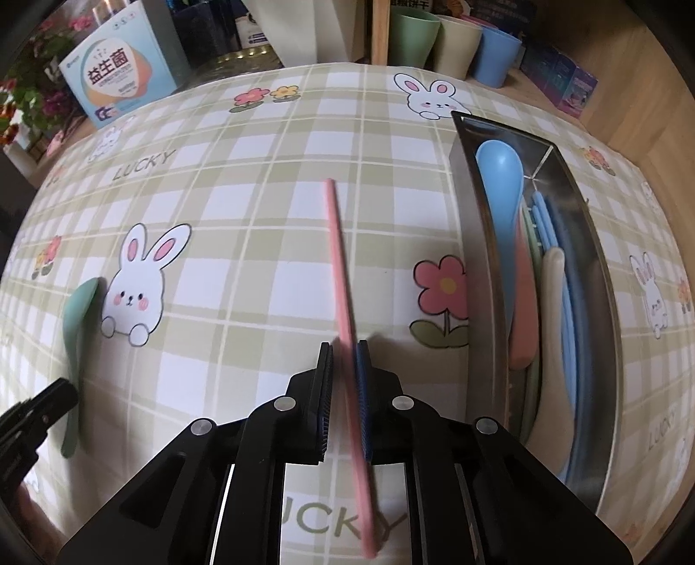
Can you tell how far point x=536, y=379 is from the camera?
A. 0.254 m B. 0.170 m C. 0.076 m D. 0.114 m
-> D
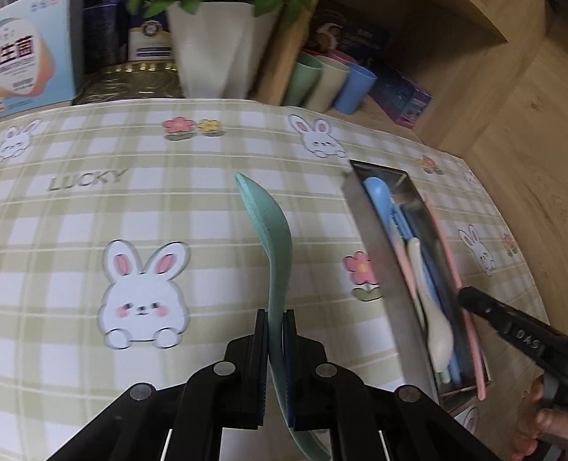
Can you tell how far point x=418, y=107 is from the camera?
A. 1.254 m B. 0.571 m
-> B
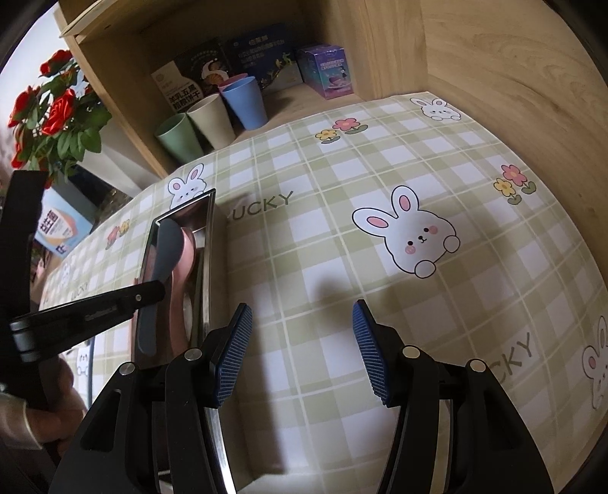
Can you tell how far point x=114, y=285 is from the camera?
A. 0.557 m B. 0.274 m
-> B
